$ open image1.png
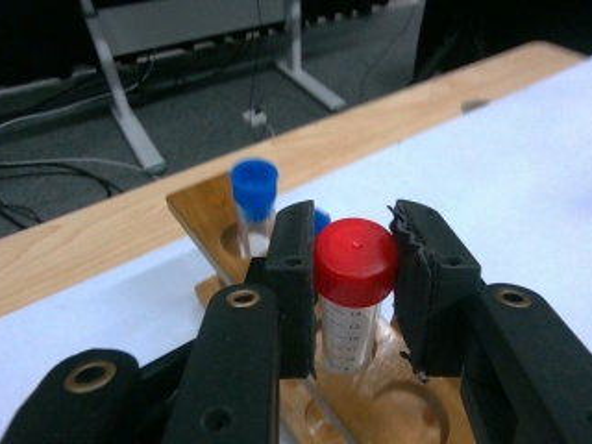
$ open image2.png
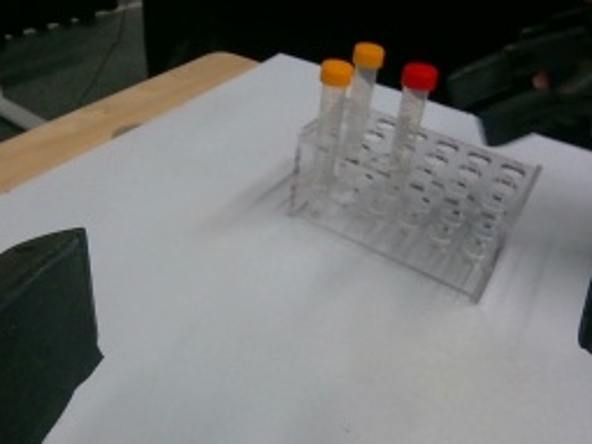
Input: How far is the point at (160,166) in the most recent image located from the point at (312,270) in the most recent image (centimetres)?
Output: 17.1 cm
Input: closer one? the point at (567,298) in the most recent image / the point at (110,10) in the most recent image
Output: the point at (567,298) in the most recent image
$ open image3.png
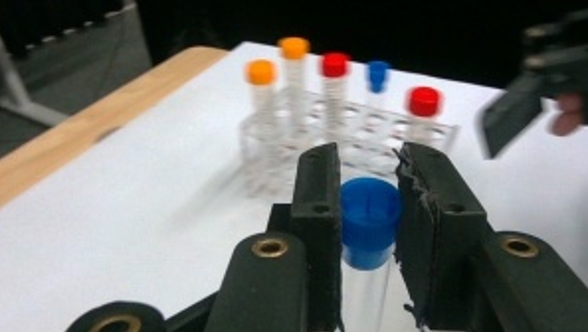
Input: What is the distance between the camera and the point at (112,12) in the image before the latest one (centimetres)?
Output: 252.8 cm
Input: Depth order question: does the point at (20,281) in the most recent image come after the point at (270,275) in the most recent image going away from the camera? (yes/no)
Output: yes
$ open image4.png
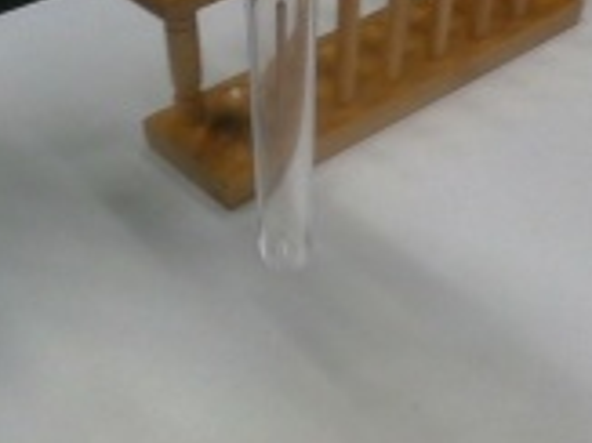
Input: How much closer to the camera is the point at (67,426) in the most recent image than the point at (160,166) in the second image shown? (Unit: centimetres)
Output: 17.5 cm
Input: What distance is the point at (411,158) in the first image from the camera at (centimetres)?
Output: 35.1 cm
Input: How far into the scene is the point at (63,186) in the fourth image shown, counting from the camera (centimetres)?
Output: 35.7 cm
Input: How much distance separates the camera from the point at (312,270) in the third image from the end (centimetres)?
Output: 35.0 cm
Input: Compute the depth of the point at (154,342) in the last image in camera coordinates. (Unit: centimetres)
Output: 28.5 cm
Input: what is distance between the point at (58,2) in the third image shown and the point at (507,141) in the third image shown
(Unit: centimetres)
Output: 251.4 cm
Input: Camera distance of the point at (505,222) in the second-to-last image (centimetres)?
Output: 34.2 cm
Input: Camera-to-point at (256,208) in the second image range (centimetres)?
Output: 40.1 cm
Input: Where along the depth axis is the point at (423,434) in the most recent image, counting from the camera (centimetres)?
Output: 25.4 cm
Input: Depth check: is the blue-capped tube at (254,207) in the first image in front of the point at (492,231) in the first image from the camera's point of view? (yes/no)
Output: yes
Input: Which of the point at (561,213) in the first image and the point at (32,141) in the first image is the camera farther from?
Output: the point at (32,141) in the first image
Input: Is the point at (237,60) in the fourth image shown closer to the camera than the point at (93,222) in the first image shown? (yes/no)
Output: no
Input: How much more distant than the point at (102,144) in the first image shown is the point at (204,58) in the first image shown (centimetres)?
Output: 50.7 cm
